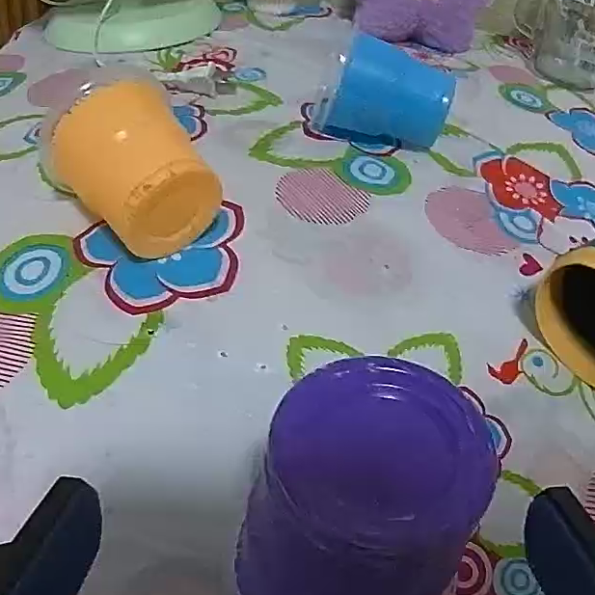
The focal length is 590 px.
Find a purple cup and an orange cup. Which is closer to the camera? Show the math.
Purple cup: at (368, 509), depth ≈ 11.8 cm
Orange cup: at (135, 167), depth ≈ 24.7 cm
Depths: 11.8 < 24.7
Answer: purple cup
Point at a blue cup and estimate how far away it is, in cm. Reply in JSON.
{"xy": [386, 101], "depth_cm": 34.4}
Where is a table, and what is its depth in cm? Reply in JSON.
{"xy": [149, 403], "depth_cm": 22.4}
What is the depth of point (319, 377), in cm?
13.8
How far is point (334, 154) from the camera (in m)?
0.361
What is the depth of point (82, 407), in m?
0.219
